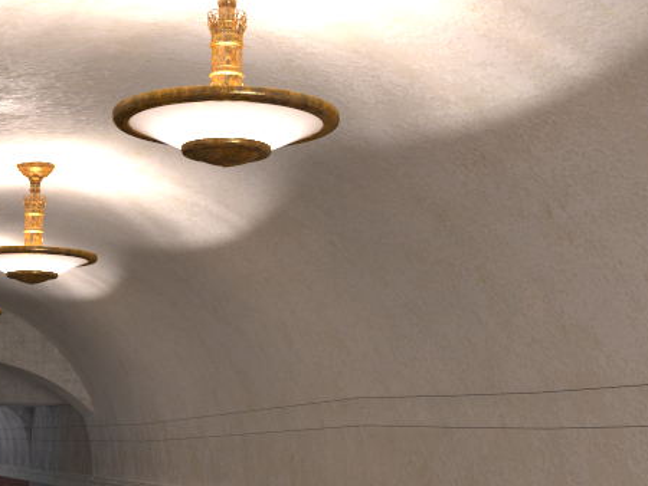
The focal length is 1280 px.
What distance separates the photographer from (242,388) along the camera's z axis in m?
13.2

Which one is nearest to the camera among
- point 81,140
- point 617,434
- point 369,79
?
point 369,79

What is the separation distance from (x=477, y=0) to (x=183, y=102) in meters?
1.49

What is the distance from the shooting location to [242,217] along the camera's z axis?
1022cm

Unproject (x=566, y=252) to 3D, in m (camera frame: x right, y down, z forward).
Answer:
(1.38, 0.05, 7.26)

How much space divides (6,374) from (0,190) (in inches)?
435

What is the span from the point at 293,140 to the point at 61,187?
5.76m

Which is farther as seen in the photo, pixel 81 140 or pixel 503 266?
pixel 81 140

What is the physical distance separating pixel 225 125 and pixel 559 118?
6.23 ft

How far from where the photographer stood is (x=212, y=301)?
12541 mm

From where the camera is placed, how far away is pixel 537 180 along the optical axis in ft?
22.9

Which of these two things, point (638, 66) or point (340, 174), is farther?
point (340, 174)

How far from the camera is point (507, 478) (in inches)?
344

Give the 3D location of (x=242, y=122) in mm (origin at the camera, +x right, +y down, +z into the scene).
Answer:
(-344, -509, 5387)

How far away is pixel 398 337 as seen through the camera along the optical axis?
31.6ft

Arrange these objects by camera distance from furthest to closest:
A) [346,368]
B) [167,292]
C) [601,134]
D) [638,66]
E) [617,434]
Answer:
1. [167,292]
2. [346,368]
3. [617,434]
4. [601,134]
5. [638,66]

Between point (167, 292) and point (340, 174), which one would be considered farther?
point (167, 292)

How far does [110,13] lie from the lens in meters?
6.42

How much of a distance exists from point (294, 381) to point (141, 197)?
2343 mm

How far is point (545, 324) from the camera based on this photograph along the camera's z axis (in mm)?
7837

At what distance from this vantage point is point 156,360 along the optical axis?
1553 centimetres

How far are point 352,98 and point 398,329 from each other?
272cm

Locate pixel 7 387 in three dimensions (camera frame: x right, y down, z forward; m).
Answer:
(-5.34, 2.44, 21.62)
